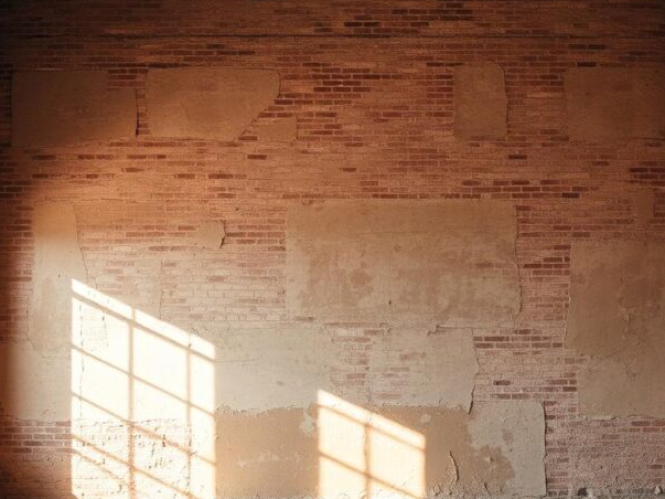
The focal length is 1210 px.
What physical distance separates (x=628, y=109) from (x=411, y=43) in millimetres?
2431

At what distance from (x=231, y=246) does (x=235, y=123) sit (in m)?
1.33

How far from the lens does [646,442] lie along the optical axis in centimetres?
1253

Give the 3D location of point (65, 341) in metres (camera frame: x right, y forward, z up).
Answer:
(-2.79, 12.63, -0.96)

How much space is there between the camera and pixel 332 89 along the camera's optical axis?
12.9 meters

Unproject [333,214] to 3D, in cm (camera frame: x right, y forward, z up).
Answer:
(1, 1275, 37)

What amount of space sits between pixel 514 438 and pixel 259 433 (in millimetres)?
2639

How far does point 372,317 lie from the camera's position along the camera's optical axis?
12.7 meters

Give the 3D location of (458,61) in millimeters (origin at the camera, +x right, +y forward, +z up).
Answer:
(1351, 12986, 2021)

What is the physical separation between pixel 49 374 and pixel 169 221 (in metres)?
2.03

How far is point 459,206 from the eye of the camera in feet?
41.9

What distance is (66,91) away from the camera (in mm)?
12943

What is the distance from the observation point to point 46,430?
493 inches

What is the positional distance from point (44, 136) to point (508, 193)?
16.3ft

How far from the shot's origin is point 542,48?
13.0m

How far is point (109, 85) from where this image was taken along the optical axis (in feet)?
42.4

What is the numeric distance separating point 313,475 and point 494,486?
1.87m

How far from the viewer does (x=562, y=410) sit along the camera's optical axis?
12552 millimetres
